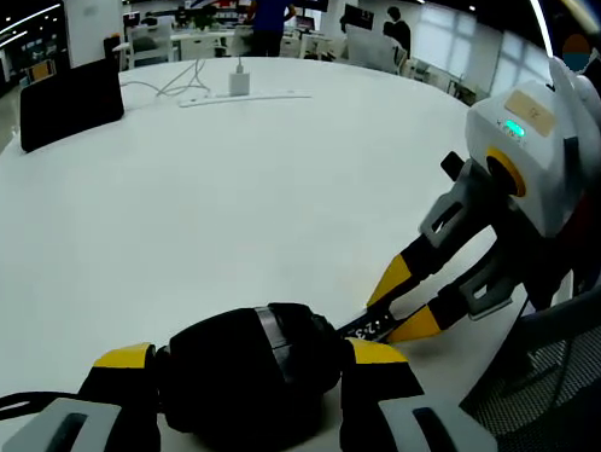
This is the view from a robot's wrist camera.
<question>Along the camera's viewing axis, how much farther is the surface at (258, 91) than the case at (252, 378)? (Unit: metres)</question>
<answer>~0.456 meters</answer>
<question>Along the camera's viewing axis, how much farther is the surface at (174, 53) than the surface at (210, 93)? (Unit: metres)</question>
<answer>~1.833 meters</answer>
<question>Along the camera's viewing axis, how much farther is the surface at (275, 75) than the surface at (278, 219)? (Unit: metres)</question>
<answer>~0.444 meters</answer>
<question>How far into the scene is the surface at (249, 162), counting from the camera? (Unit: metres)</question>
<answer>~0.306 meters</answer>
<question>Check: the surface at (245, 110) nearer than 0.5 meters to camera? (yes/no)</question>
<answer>yes</answer>
